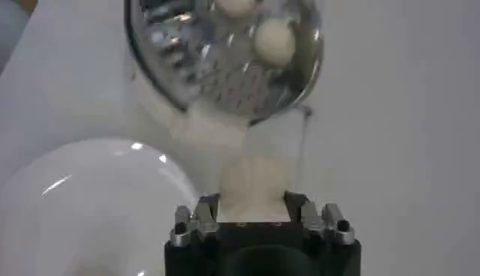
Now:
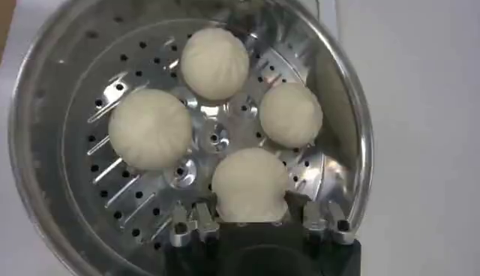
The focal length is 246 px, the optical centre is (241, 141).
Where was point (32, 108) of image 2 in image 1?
out of view
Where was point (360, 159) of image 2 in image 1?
[311, 69]
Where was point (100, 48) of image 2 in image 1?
out of view
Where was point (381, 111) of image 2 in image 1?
[335, 84]
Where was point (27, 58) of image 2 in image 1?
out of view
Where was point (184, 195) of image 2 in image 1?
[198, 62]
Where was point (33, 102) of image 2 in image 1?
out of view
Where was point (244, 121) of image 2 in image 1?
[245, 35]
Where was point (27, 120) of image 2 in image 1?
out of view
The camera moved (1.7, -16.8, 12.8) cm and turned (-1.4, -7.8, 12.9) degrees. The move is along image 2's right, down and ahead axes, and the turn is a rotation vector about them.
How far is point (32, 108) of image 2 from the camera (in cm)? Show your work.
In image 1: out of view, so can't triangulate
Depth by eye: about 16.7 cm
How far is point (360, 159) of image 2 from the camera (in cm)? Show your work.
In image 1: (311, 69)
Lens distortion: small
With the camera's turn undone = (311, 69) rotated by (1.4, 7.8, -12.9) degrees = (329, 41)
Parallax in y = 41 - 159 = -118 px
Pixels from centre = 41 - 141 = -100 px
Depth = (focal length * move down - pixels from centre * move ahead) / parallax = (246 * (-16.8) - (-100) * 12.8) / (-118) = (-4132.8 - (-1280)) / (-118) = -2852.8 / (-118) = 24.2 cm
